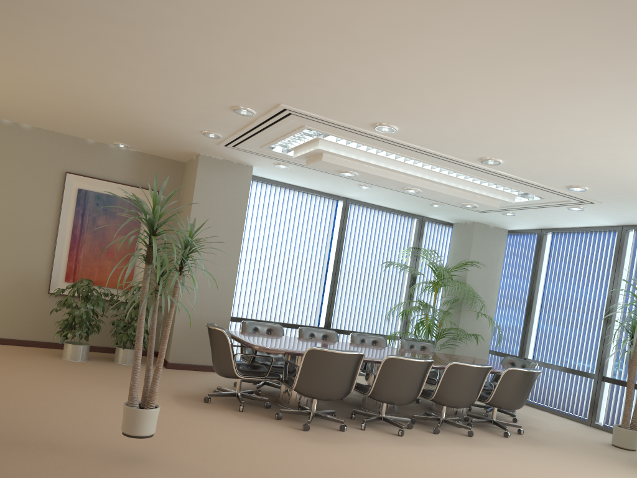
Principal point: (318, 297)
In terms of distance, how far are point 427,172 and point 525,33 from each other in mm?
3514

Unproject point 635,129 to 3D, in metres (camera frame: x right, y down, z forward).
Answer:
(2.50, -1.32, 4.32)

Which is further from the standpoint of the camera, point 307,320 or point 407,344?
point 307,320

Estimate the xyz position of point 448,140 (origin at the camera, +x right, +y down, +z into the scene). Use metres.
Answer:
(1.27, -1.53, 5.35)

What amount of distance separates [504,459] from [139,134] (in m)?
5.81

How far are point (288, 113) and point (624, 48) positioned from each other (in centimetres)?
293

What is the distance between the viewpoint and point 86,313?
23.4ft

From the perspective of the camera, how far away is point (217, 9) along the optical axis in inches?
134

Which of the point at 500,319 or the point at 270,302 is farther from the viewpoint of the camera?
the point at 500,319

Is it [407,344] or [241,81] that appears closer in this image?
[241,81]

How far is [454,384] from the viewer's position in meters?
6.15

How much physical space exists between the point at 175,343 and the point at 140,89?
3.63 meters

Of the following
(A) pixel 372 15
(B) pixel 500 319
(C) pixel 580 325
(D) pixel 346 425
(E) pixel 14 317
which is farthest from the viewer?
(B) pixel 500 319

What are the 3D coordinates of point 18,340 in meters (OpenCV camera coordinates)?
(-4.19, 0.60, 7.67)

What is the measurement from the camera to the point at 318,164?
6.37m

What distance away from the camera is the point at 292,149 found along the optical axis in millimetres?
6647

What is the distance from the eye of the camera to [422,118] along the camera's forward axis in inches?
190

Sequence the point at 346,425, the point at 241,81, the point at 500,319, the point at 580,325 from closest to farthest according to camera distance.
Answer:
the point at 241,81
the point at 346,425
the point at 580,325
the point at 500,319

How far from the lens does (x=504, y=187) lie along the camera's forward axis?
7100 millimetres

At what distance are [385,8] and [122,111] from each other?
12.9 ft

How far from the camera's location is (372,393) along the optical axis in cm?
587

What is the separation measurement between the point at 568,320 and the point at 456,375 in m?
3.88

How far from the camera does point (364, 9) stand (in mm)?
3140
